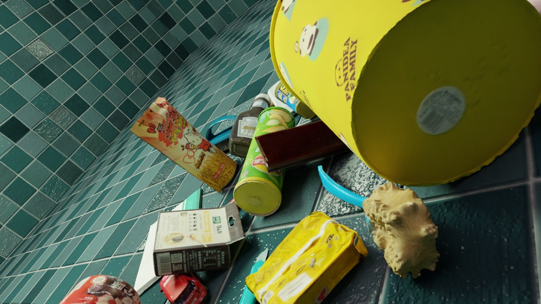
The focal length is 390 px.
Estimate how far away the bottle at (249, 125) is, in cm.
80.4
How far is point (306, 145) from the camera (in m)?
0.572
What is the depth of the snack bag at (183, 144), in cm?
76.4
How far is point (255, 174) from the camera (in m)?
0.609
